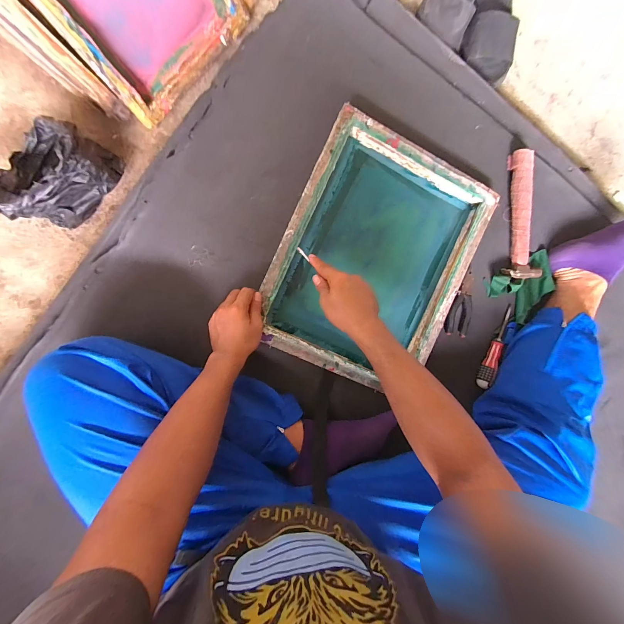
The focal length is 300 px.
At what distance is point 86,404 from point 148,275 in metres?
0.24

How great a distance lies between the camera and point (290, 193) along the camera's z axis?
1.909ft

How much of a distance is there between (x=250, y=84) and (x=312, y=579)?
0.72m

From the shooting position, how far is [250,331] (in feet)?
1.68

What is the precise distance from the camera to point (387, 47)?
57.0 centimetres

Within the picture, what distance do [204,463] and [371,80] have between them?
719 mm

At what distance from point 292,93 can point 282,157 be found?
12.1 centimetres

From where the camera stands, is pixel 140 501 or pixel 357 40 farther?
pixel 357 40

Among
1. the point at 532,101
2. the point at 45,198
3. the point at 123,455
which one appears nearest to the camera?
the point at 123,455

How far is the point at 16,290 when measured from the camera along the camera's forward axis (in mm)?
568

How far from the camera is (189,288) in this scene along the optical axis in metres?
0.56

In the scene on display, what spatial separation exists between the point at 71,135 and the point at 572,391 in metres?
0.92

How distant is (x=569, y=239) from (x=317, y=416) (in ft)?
2.23

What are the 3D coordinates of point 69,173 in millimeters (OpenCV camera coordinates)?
(-387, -220, 478)

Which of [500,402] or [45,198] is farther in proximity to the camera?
[500,402]

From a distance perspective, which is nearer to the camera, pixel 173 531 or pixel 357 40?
pixel 173 531

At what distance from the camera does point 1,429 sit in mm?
518

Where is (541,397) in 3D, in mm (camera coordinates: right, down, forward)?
(413, 154, 541)

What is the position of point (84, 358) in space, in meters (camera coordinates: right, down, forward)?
(-0.312, 0.064, 0.411)

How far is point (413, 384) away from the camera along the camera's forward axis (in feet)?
1.35

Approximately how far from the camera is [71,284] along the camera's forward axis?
52.7cm

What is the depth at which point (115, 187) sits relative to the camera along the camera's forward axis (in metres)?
0.58

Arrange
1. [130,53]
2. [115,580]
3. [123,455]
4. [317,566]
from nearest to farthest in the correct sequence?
[115,580] < [317,566] < [123,455] < [130,53]
